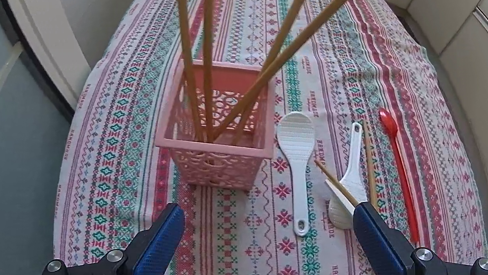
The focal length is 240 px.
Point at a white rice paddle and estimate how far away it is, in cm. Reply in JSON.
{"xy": [296, 151], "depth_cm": 26.8}
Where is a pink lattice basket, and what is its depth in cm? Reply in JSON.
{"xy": [215, 153], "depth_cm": 15.0}
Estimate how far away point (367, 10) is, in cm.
45.6
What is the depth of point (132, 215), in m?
0.205
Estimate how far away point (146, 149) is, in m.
0.241
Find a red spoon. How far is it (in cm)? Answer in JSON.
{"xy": [400, 166], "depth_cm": 28.1}
